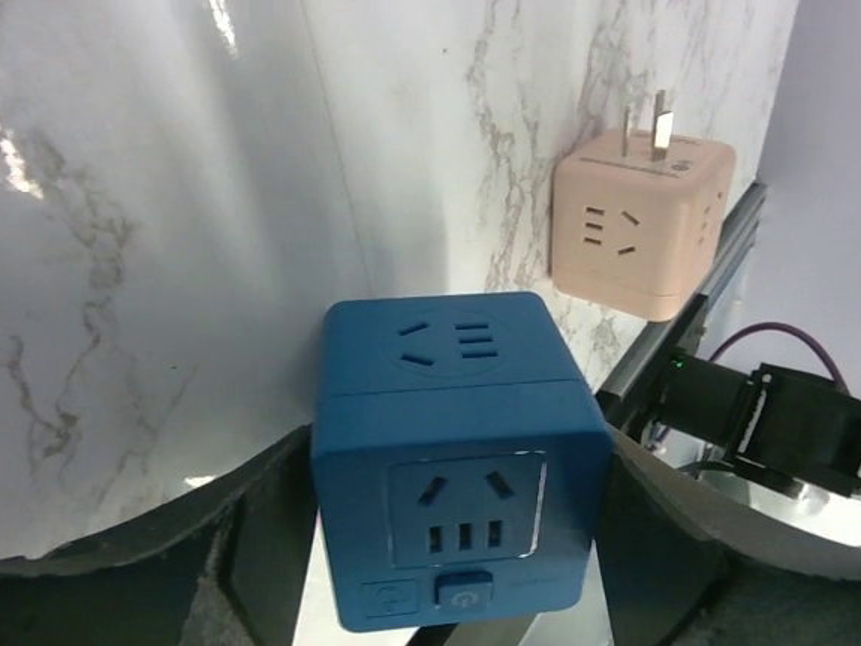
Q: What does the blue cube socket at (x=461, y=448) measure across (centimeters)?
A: 6.1 centimeters
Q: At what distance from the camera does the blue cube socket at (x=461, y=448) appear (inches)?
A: 4.5 inches
